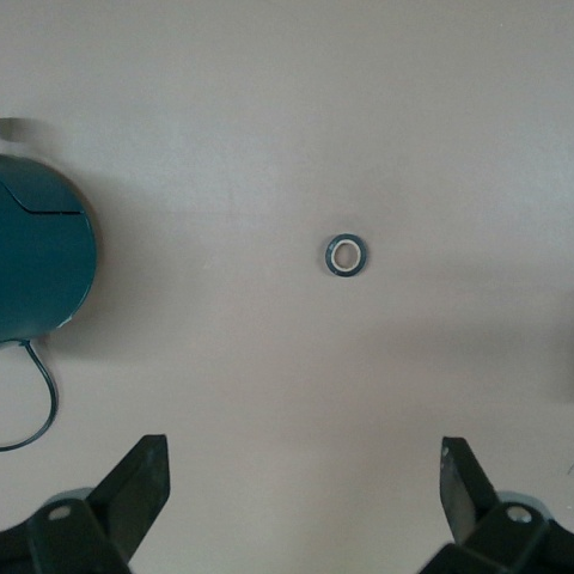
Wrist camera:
**camera to the black tape roll at (342, 239) distance pls**
0.59 m

**I'm aiming for the black tape roll at (342, 239): left or right from here?**
right

**Teleop check: in the wrist view, should I jog up or down to line up with the black tape roll at (342, 239), and how far?**
0.09 m up

